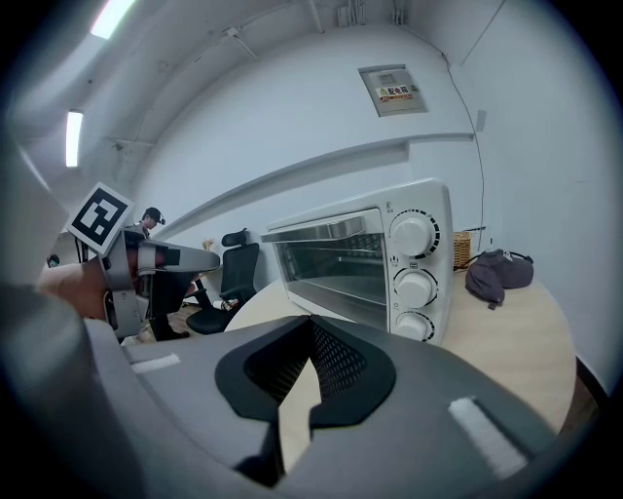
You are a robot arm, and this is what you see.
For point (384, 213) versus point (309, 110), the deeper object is point (309, 110).
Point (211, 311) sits 106.6 centimeters from the camera.
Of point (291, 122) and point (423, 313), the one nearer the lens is point (423, 313).
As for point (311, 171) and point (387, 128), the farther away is point (311, 171).
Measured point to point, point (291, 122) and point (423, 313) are 142.8 centimeters apart.
